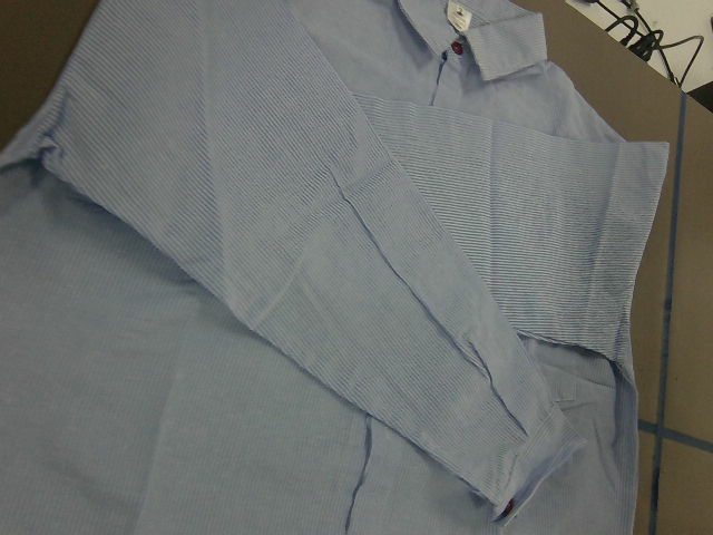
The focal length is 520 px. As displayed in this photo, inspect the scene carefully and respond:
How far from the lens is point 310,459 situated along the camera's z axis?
13.42 inches

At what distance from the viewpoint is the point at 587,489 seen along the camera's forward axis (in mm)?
446

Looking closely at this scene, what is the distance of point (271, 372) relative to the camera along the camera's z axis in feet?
1.111

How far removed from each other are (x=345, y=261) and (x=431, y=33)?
0.213m

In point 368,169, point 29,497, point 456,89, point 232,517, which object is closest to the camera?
point 29,497

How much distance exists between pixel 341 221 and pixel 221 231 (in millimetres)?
87

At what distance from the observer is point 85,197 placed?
11.99 inches

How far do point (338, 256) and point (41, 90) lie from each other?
0.208 metres

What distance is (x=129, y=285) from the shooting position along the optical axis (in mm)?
309

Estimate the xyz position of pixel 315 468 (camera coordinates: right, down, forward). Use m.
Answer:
(-0.027, 0.131, 0.342)

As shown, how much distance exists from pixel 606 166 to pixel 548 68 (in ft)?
0.365

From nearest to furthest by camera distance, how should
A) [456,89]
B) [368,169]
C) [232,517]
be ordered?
[232,517] → [368,169] → [456,89]

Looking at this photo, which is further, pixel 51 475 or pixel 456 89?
pixel 456 89

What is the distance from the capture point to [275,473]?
33.0cm

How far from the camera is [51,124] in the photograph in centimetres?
30.2

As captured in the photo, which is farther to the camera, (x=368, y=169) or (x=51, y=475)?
(x=368, y=169)

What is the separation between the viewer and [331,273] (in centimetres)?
36.3

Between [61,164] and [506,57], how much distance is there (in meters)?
0.376

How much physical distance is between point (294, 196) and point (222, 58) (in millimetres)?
106

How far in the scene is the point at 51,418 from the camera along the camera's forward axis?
282 mm

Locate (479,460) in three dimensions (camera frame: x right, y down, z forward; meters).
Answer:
(0.091, 0.141, 0.385)

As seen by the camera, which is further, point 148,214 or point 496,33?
point 496,33

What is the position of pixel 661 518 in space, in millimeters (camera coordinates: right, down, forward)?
(287, 235, 486)
